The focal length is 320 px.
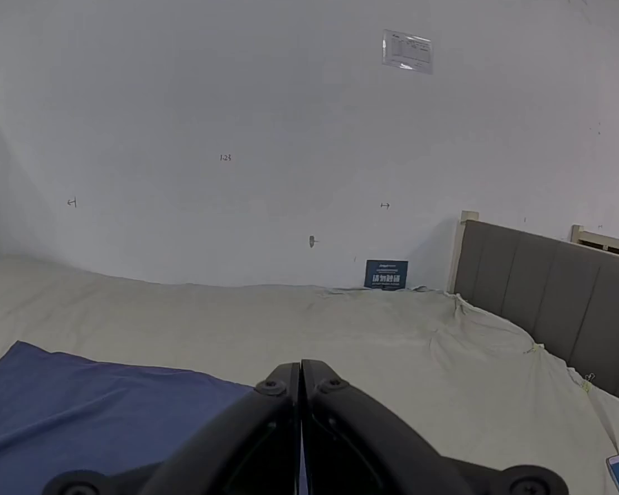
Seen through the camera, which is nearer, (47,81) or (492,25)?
(47,81)

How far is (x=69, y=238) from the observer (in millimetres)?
1048

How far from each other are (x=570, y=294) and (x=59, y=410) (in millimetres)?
1068

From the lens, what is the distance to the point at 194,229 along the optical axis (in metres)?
1.11

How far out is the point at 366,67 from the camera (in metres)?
1.06

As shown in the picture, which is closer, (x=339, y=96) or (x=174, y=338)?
(x=174, y=338)

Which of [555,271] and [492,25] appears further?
[492,25]

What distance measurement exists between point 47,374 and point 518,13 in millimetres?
2172

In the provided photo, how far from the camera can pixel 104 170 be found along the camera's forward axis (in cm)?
101.7

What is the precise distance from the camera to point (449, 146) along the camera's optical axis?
1.16 metres

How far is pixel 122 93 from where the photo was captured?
963mm

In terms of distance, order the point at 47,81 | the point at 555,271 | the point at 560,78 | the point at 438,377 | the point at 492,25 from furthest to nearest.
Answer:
1. the point at 560,78
2. the point at 492,25
3. the point at 47,81
4. the point at 555,271
5. the point at 438,377

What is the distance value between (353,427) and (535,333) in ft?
2.88

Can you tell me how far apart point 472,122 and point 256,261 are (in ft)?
3.45

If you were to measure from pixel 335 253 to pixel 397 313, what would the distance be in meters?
0.35

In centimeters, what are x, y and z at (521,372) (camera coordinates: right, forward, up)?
(47.6, 58.1, -29.0)

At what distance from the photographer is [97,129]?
979 millimetres

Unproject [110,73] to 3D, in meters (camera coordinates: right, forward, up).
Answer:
(-0.767, 0.936, 0.657)

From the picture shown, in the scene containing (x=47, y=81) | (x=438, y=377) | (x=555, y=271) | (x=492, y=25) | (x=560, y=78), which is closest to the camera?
(x=438, y=377)

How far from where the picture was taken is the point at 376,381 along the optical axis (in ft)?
1.97

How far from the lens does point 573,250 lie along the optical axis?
0.60 metres

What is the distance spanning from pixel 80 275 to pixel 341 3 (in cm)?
145.7

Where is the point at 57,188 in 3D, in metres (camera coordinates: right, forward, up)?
(-1.020, 1.001, 0.223)
